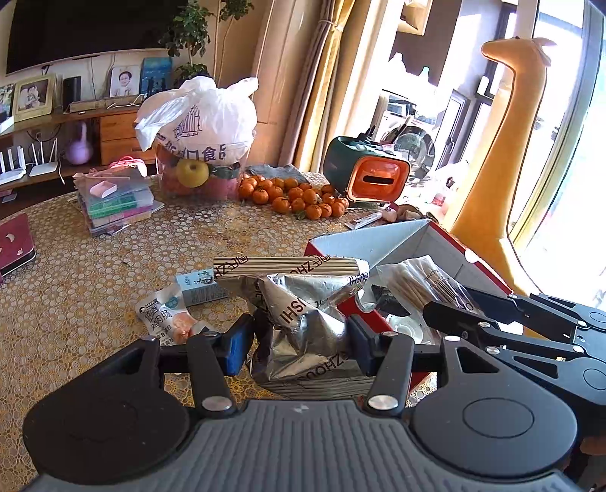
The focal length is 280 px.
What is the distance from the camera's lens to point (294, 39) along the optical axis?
50.13 inches

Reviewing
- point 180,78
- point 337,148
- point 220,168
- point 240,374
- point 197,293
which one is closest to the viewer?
point 240,374

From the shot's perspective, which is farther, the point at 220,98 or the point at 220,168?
the point at 220,168

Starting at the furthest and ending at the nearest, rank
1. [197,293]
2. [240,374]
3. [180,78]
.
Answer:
[180,78]
[197,293]
[240,374]

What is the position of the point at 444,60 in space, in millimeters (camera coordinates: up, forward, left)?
(1488, 1616, -1127)

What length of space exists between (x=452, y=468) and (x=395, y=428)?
1.6cm

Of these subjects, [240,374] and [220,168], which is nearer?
[240,374]

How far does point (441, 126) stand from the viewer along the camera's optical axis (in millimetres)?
2124

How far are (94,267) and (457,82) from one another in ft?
8.63

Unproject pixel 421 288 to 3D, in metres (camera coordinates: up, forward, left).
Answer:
(-0.026, 0.182, -0.084)

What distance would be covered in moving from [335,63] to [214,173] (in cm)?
128.2

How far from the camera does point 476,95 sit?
201.2cm

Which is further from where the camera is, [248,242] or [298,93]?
[298,93]

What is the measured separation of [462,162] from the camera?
2.40 metres

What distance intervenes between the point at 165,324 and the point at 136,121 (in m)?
0.44

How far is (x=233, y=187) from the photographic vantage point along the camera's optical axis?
0.58m

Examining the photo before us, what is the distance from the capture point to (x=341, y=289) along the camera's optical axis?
145 millimetres

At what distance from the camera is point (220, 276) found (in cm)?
14.6

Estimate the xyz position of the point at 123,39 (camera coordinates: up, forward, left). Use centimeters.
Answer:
(126.2, 107.1, 104.8)

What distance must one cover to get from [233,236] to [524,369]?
0.47 metres

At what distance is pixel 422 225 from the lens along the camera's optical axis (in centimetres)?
48.0

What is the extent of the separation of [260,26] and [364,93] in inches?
30.67

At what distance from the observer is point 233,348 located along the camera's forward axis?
100 mm
